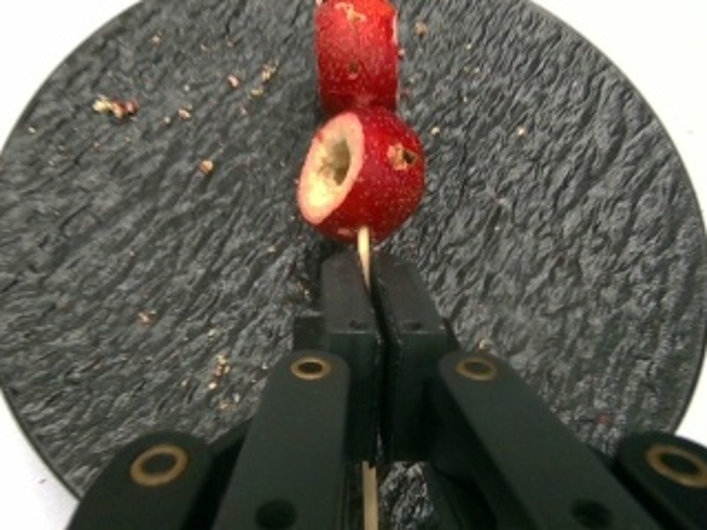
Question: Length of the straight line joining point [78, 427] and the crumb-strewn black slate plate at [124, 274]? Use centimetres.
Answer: 4.3cm

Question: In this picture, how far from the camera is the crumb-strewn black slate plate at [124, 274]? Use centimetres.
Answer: 13.4cm

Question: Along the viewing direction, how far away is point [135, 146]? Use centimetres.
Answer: 15.1cm

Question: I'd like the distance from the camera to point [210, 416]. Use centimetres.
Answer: 12.1cm

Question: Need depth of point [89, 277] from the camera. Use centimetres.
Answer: 13.0cm

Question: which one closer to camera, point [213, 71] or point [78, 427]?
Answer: Point [78, 427]

